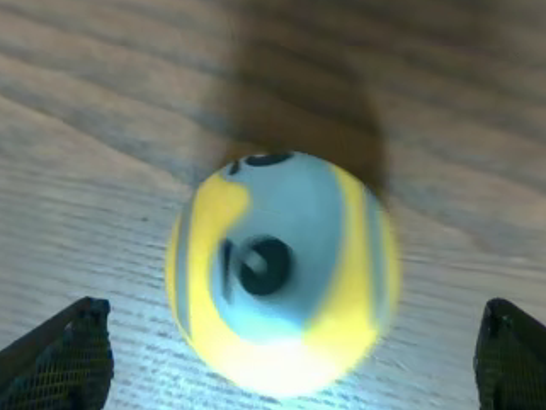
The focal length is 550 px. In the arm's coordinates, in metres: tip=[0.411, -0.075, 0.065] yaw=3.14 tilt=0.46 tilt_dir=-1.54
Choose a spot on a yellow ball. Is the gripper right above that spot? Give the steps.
Yellow ball: pixel (283, 252)
Where the gripper would land: (281, 298)
Offset right in the image ~ 0.000 m
Offset up in the image ~ 0.009 m
Image right, in the arm's axes = (cos(yaw), sin(yaw)) = (cos(3.14), sin(3.14)) = (-1.000, 0.002)
Image up, in the arm's axes = (-sin(yaw), cos(yaw)) = (-0.002, -1.000)
Move = offset right * image right + offset up * image up = 0.000 * (-1.000, 0.002) + 0.009 * (-0.002, -1.000) = (0.000, -0.009) m
Target = tip + move = (0.411, -0.075) + (0.000, -0.009) = (0.411, -0.084) m
Length of the move = sqrt(0.000**2 + (-0.009)**2) = 0.009 m
Lined up (within 0.02 m)? 0.009 < 0.02, so yes
